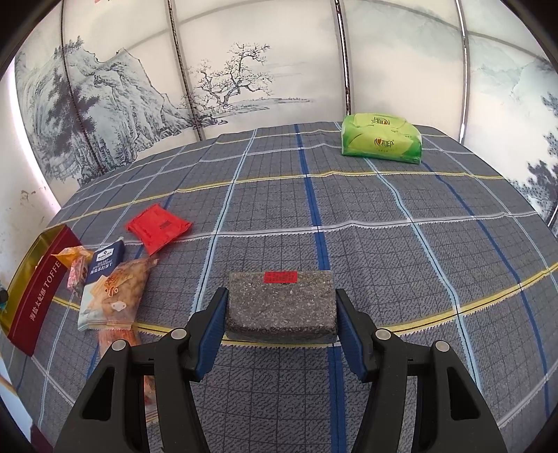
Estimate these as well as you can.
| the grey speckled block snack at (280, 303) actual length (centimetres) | 5.5 |
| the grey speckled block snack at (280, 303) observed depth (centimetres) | 10.4 |
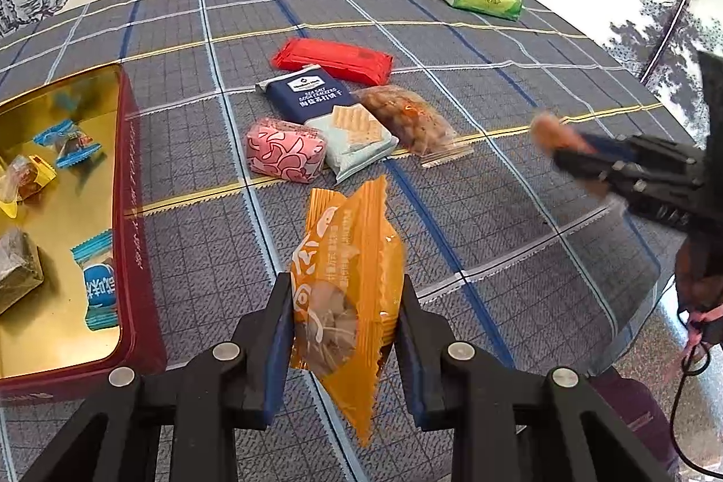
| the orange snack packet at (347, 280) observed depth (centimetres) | 9.1 |
